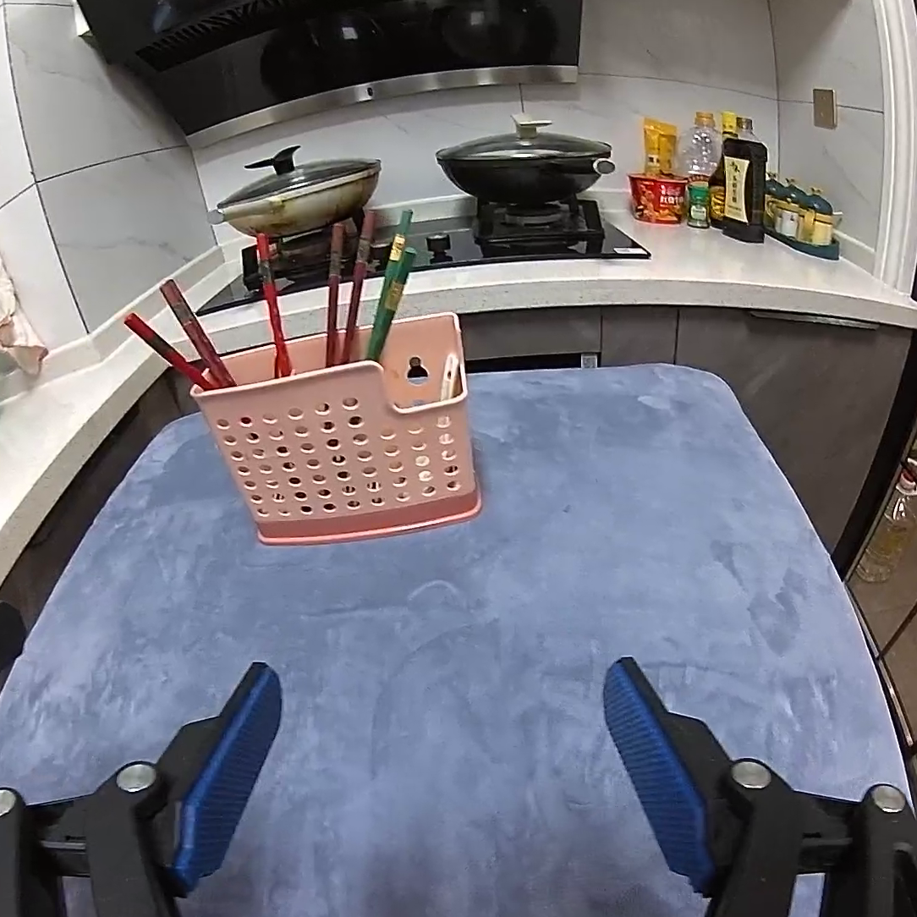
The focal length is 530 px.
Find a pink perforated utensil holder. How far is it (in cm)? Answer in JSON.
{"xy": [356, 451], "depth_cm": 35.4}
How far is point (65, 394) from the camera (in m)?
0.657
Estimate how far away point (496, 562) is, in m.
0.373
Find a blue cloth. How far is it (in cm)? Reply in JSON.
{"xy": [446, 882], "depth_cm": 22.5}
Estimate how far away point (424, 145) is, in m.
0.951
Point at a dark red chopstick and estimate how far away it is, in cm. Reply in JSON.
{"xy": [135, 325], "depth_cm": 26.0}
